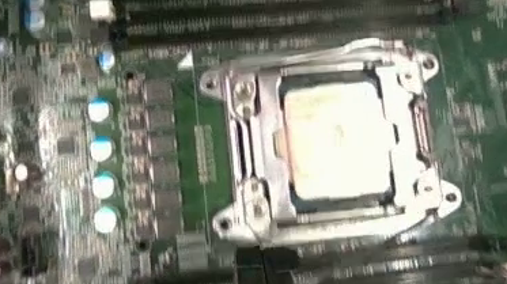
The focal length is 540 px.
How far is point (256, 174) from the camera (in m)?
0.209
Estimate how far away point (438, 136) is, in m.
0.225
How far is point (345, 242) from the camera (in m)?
0.212
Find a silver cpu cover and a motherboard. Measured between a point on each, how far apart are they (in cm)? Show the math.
Silver cpu cover: pixel (328, 127), depth ≈ 21.3 cm
Motherboard: pixel (400, 106), depth ≈ 21.9 cm
Gap across the image ≈ 3.1 cm
Depth gap = 21.9 - 21.3 = 0.6 cm
Straight-line distance = √(gap across the image² + depth gap²) = √(3.1² + 0.6²) = 3.2 cm
